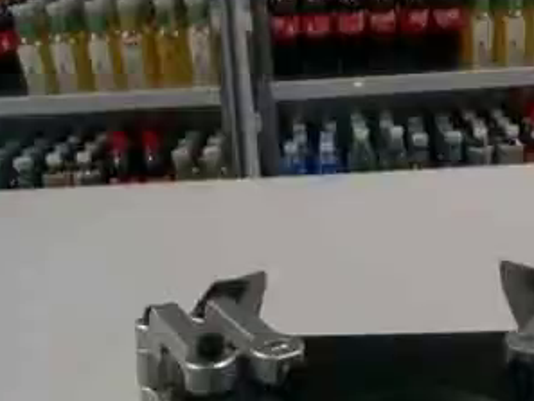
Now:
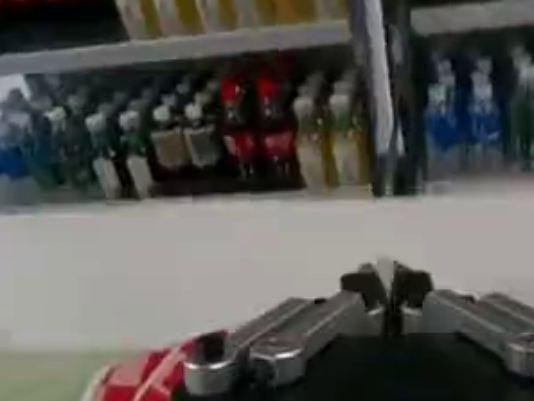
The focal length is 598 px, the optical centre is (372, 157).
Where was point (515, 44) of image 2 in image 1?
[353, 111]
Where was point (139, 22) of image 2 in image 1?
[40, 80]
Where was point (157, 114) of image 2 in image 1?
[49, 159]
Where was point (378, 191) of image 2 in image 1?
hidden
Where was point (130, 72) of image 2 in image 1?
[23, 123]
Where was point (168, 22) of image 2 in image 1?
[66, 81]
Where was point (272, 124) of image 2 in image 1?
[154, 169]
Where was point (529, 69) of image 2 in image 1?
[363, 130]
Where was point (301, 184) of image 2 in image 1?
hidden
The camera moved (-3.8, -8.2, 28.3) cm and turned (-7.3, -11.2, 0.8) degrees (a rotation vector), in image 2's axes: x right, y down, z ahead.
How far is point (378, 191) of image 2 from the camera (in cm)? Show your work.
Match in image 1: hidden, so can't triangulate
Depth by eye ≈ 106.1 cm
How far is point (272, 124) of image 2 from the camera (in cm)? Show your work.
Match in image 1: (154, 169)
Lens distortion: small
Without the rotation = (154, 169) rotated by (7.3, 11.2, -0.8) degrees = (278, 96)
Shift in y = 96 - 124 = -28 px
Pixels from centre = 96 - 157 = -61 px
Depth = (focal length · move down - pixels from centre · move ahead) / shift = (598 · (-8.2) - (-61) · 28.3) / (-28) = (-4903.6 - (-1726.3)) / (-28) = -3177.3 / (-28) = 113.5 cm
